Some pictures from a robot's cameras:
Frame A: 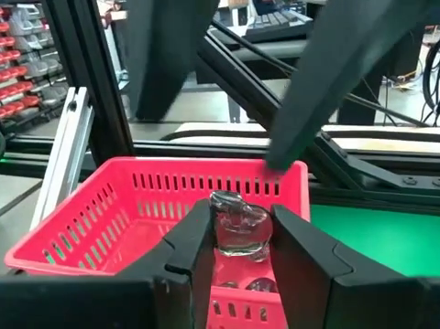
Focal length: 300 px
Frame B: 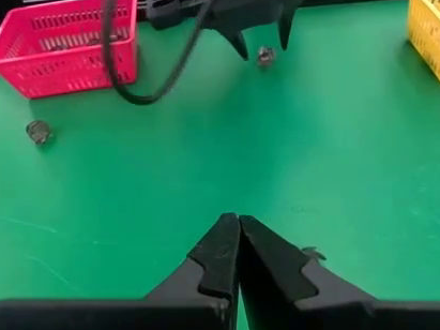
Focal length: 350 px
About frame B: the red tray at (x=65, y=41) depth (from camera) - 429 mm.
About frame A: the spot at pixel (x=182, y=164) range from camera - 219 mm.
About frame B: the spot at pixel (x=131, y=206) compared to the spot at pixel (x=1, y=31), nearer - The spot at pixel (x=131, y=206).
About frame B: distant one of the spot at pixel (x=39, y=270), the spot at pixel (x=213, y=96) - The spot at pixel (x=213, y=96).
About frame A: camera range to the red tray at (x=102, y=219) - 213 mm.
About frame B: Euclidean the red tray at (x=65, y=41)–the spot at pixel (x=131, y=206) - 270 mm.
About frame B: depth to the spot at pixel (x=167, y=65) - 405 mm.
